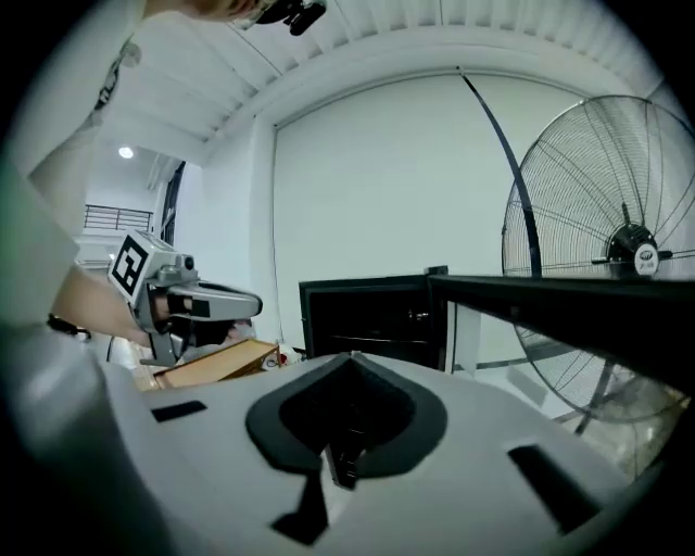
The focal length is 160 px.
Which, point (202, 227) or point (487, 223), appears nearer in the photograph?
point (487, 223)

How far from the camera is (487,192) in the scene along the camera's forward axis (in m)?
0.729

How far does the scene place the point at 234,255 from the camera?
3.957ft

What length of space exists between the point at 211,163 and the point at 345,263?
7.417 ft

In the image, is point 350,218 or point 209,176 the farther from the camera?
point 209,176

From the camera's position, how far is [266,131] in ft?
4.000

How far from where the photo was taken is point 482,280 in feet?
0.488

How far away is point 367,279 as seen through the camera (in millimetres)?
405

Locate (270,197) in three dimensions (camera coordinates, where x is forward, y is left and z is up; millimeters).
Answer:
(1314, 693, 707)

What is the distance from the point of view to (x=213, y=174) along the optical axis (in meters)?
1.436

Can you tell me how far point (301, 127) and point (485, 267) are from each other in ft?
6.098

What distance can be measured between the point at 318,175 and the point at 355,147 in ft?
1.139

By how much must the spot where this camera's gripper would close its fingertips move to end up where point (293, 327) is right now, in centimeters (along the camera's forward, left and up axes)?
(116.2, 43.6, -37.1)

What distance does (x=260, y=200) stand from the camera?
3.982 feet

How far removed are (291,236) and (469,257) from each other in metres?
1.235

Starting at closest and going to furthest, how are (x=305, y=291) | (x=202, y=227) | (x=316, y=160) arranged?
(x=305, y=291), (x=316, y=160), (x=202, y=227)

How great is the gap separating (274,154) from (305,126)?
40.9 cm

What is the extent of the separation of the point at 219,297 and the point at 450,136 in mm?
1379

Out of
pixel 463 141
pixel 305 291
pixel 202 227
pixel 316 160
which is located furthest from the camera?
pixel 202 227

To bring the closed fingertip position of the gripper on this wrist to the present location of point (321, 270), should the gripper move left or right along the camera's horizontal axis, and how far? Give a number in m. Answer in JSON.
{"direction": "left", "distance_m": 0.177}

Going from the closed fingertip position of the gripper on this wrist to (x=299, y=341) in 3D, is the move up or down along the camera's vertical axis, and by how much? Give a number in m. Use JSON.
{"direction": "down", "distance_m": 0.485}

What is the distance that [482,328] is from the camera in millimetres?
770

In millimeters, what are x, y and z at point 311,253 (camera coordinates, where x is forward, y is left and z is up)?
(1176, 270, 161)

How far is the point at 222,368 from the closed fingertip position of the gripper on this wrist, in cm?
90.0

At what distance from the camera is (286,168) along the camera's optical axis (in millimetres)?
1258

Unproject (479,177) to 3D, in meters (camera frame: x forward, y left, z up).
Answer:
(0.737, -0.785, 0.587)

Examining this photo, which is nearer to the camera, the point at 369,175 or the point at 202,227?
the point at 369,175
